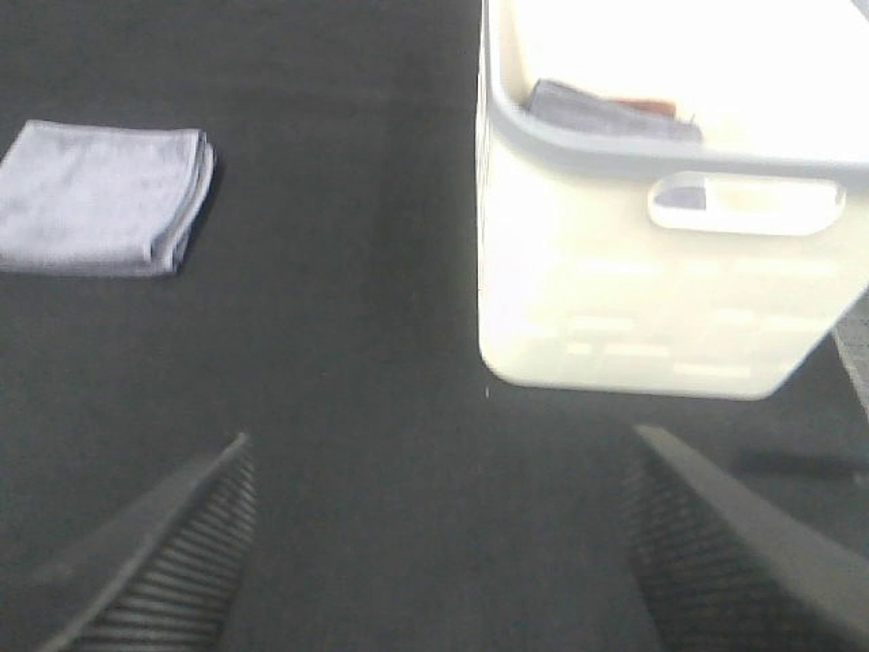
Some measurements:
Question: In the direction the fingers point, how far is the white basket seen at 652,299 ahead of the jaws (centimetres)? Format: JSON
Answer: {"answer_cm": 26.3}

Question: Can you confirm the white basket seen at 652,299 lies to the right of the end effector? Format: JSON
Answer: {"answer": true}

